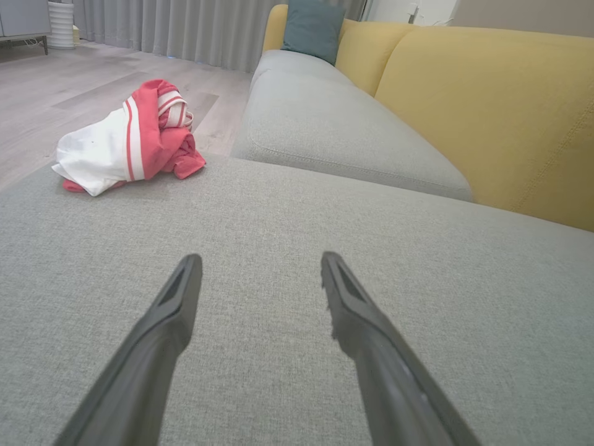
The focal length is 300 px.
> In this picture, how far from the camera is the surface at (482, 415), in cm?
20.4cm.
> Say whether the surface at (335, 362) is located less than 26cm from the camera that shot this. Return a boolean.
True
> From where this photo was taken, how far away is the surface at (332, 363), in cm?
20.4cm.
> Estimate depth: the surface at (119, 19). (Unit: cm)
303.4cm.
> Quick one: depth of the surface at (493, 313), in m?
0.282m.
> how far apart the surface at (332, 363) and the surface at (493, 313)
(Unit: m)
0.169m.
